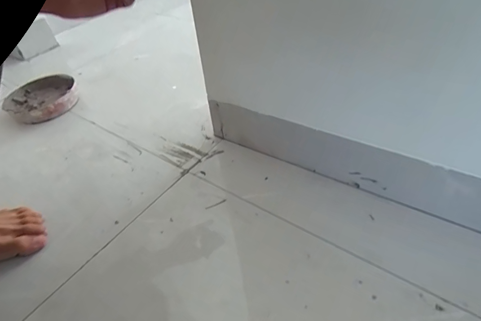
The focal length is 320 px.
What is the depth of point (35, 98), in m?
0.808
